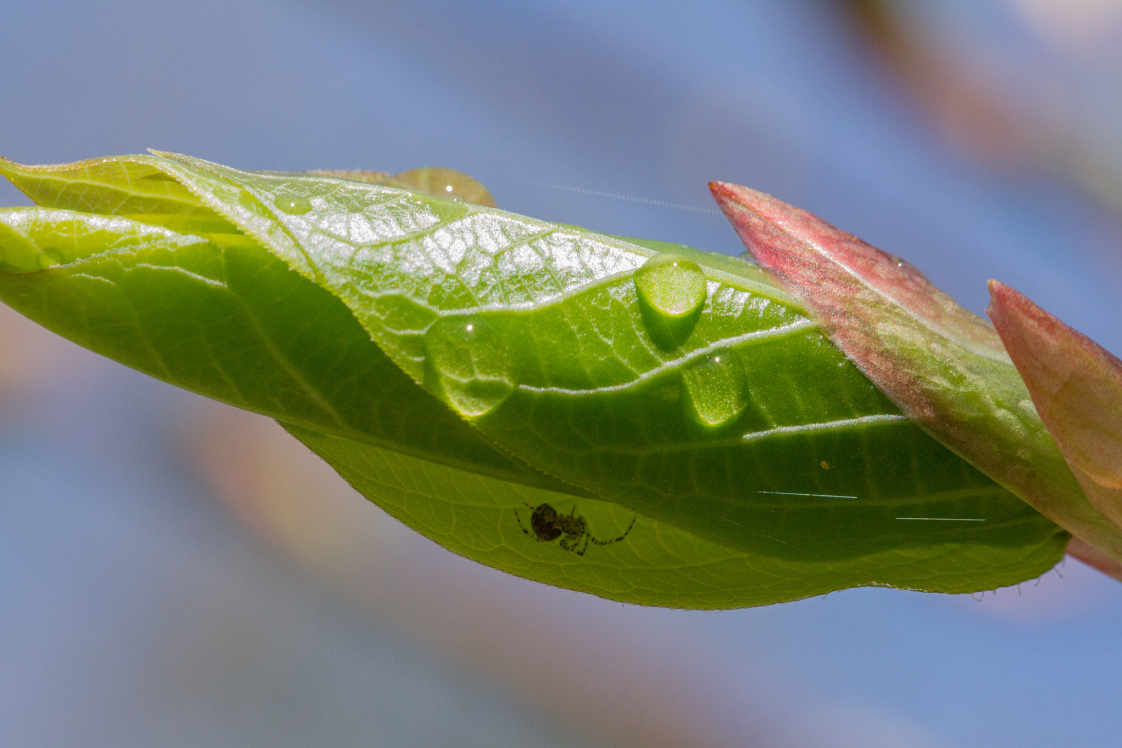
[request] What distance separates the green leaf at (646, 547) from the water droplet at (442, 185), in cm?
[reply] 1.6 cm
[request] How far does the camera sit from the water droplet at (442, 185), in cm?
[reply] 4.2 cm
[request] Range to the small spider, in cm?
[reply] 3.9 cm
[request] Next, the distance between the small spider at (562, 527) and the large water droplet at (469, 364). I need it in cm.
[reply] 0.9 cm
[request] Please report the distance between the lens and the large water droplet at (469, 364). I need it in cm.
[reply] 3.3 cm
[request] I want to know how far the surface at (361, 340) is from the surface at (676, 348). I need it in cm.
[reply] 1.0 cm
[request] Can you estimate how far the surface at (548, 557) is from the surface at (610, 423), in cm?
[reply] 0.8 cm
